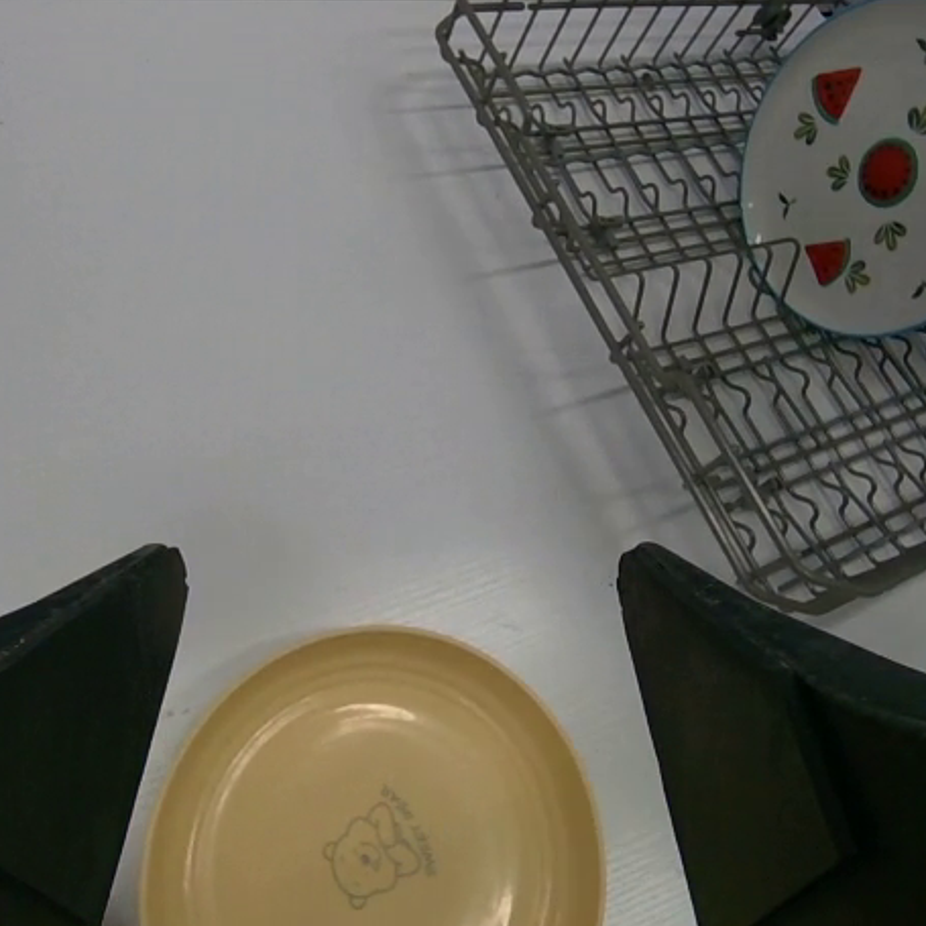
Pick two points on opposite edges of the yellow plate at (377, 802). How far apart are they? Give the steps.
Actual size ≈ 18.7 cm
Opposite edges: (167, 786), (587, 786)
Size in pixels = 587 - 167 = 420 px
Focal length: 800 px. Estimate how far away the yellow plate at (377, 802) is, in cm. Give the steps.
Distance = focal length * actual size / size in pixels = 800 * 18.7 / 420 = 35.6 cm
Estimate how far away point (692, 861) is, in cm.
11.2
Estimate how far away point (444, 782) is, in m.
0.371
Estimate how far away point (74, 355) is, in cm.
40.8
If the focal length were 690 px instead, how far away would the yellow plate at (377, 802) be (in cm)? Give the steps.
Distance = focal length * actual size / size in pixels = 690 * 18.7 / 420 = 30.7 cm
